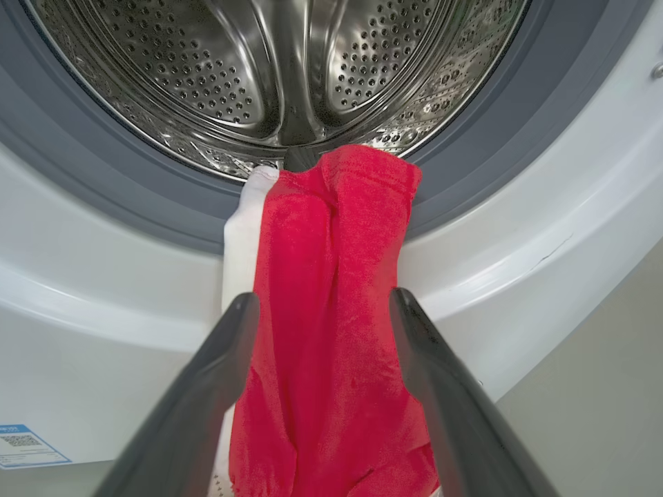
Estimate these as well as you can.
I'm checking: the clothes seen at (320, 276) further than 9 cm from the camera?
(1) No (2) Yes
(2)

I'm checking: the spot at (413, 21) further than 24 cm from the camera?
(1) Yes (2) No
(1)

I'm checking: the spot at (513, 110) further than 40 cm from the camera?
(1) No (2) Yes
(1)

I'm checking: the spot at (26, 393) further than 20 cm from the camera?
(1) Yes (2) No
(1)

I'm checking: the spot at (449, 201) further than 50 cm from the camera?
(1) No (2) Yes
(1)

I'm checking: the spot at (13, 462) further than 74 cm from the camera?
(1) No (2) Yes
(1)

